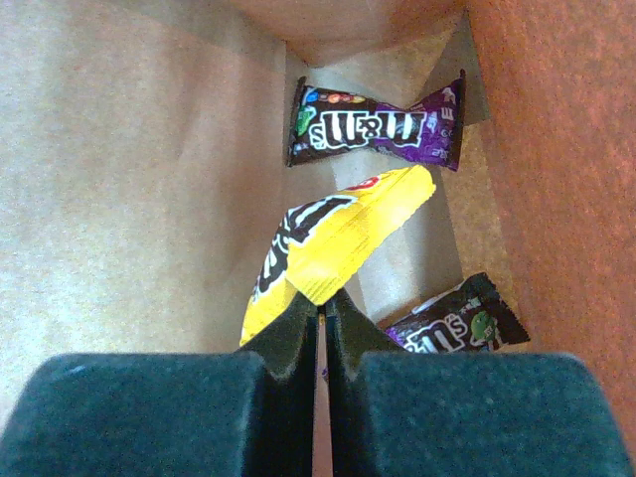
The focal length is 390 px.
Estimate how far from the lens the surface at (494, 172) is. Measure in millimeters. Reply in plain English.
Estimated at 245 mm.
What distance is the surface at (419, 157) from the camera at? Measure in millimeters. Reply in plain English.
Approximately 237 mm.
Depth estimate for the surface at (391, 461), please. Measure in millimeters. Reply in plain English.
29 mm, roughly.
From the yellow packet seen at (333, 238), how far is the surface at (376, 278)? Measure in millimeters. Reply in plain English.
Looks like 161 mm.
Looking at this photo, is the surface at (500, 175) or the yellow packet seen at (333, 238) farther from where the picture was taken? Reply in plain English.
The farther one is the surface at (500, 175).
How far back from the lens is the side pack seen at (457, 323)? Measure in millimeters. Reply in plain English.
I'd say 249 mm.
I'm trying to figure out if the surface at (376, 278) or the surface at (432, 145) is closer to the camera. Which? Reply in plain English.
The surface at (432, 145) is the nearer one.
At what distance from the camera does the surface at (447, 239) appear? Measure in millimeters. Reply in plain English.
263 mm from the camera.
